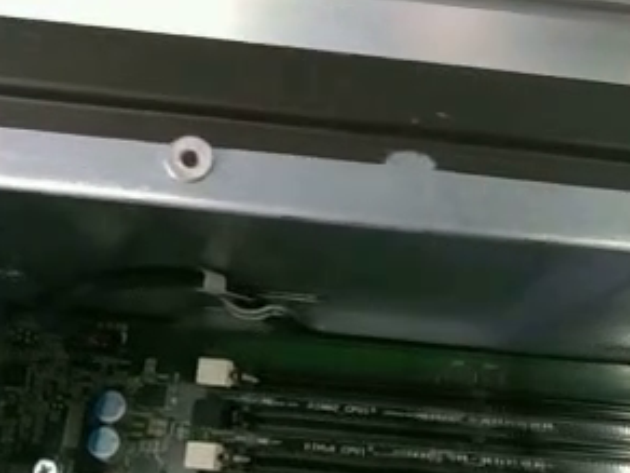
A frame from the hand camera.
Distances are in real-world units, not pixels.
<question>Between point 536,124 and point 577,355, what's the distance?</question>
<answer>6.0 inches</answer>
<question>Estimate how far from the lens point 439,210 is.</question>
<answer>3.6 inches</answer>
<question>Does the camera see point 244,124 at a greater distance than point 577,355?</question>
<answer>no</answer>
<question>Tell me how far into the scene point 80,404 sits, measured from the camera.</question>
<answer>9.2 inches</answer>
<question>Is the gap between the camera and point 145,91 smaller than 6 inches?</question>
<answer>yes</answer>
<question>Is point 536,124 in excess of 2 inches from the lens?</question>
<answer>yes</answer>
